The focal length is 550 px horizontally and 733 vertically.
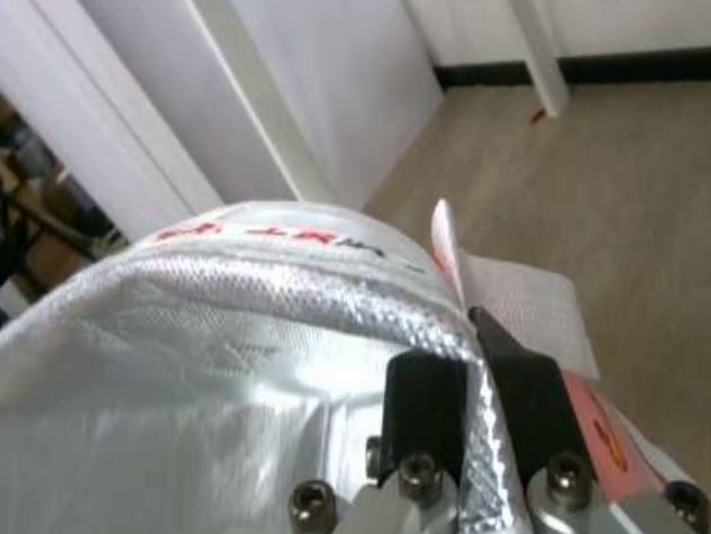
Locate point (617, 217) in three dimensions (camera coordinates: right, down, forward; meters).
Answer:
(0.437, -0.062, 0.868)

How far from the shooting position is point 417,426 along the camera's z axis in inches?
4.25

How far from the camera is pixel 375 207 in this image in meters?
1.439

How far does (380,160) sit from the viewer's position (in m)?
1.481

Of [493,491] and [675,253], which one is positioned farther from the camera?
[675,253]

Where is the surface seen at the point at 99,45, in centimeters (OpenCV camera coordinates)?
(-46.0, -30.0, 106.8)

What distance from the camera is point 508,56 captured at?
130.3 centimetres

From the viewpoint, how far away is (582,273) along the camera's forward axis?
84.8 centimetres

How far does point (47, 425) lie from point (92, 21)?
1.007m

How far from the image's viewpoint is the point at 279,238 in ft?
0.494

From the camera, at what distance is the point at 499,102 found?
1.322 meters

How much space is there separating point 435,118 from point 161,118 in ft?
2.326

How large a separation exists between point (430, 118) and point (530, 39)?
1.535 ft

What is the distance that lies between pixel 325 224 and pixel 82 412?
104 millimetres

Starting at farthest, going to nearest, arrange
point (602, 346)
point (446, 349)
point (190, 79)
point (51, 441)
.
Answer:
point (190, 79) > point (602, 346) > point (51, 441) > point (446, 349)

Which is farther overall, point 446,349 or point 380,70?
point 380,70

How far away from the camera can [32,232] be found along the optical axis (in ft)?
6.738

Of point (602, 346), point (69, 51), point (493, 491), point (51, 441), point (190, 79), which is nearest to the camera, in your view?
point (493, 491)

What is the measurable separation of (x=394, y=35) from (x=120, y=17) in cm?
63.7

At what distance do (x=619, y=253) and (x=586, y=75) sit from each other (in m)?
0.418

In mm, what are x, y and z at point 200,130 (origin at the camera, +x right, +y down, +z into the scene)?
(-340, -225, 1282)

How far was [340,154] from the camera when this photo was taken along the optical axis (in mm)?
1428

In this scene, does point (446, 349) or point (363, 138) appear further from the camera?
point (363, 138)
